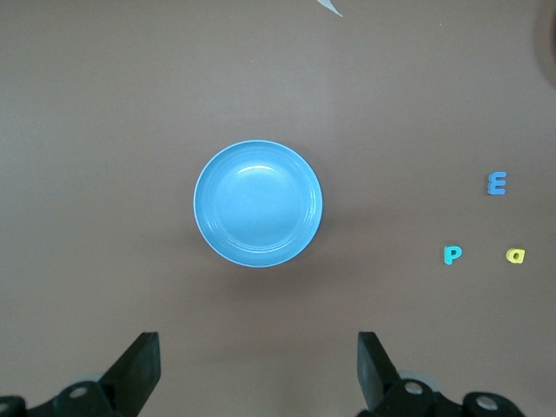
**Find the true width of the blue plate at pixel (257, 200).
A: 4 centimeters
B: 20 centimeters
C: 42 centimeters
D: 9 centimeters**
B

